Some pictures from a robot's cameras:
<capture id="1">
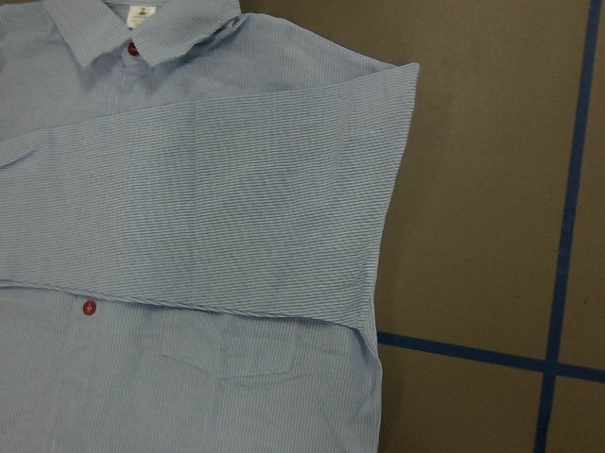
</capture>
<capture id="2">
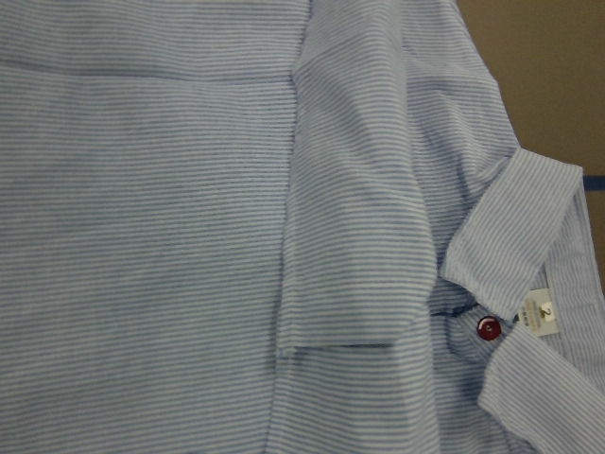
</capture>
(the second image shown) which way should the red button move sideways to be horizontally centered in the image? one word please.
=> Left
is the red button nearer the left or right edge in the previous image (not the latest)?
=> Left
